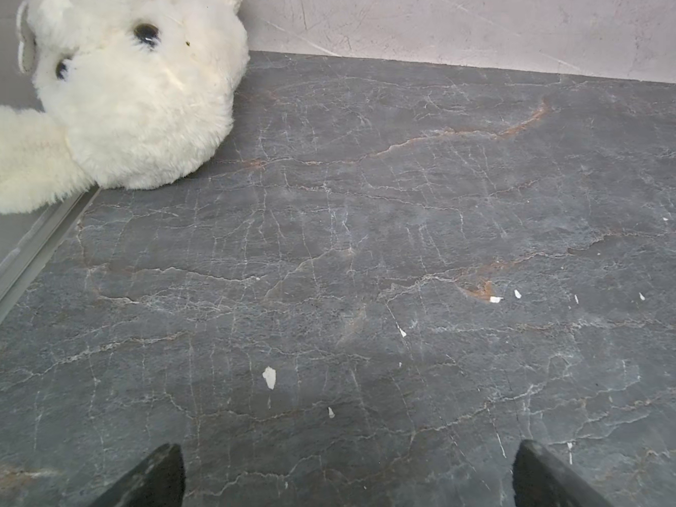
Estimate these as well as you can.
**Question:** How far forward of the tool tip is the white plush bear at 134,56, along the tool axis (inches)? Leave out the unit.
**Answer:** 6.0

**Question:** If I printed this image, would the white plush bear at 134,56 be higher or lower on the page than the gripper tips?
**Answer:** higher

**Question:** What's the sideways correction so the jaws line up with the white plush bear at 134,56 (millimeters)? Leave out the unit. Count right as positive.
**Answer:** -114

